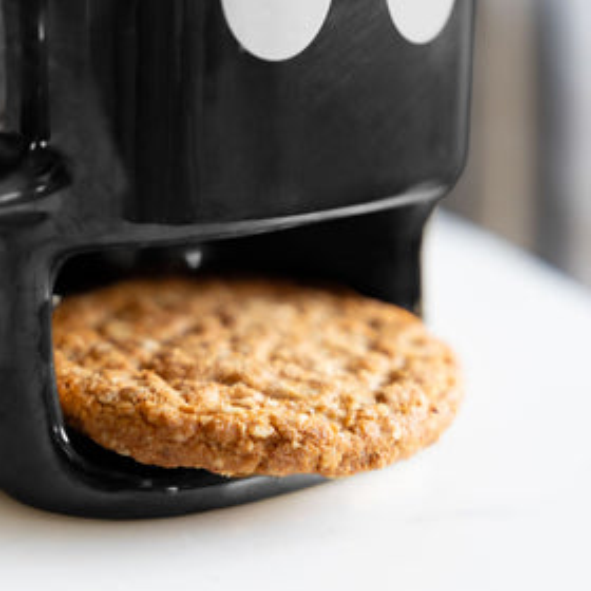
please estimate depth for the cookie compartment at pixel (243, 254)
A rough figure will do. Answer: About 40 cm.
How long is the cookie compartment at pixel (243, 254), as best you can tell? A rough figure will do. Answer: My estimate is 8 cm.
I'd like the real length of the oat biscuit at pixel (252, 374), please. A rough figure will do. Answer: close to 7 cm
The oat biscuit at pixel (252, 374) — depth? A rough figure will do. Answer: 34 cm or so.
